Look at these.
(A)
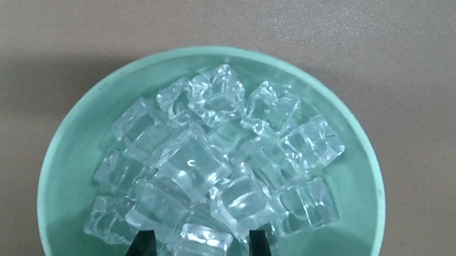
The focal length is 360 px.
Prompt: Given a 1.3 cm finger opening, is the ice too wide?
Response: yes

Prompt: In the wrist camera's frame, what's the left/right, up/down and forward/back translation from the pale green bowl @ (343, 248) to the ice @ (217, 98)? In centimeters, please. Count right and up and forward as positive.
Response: (-5.2, +6.3, +0.3)

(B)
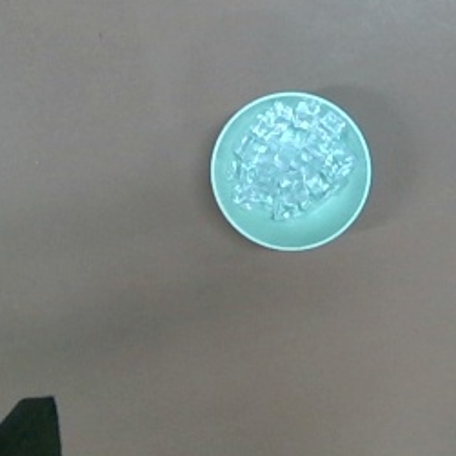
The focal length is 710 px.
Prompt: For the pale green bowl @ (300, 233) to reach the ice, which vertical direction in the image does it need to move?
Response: up

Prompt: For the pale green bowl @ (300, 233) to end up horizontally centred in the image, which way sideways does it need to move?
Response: left

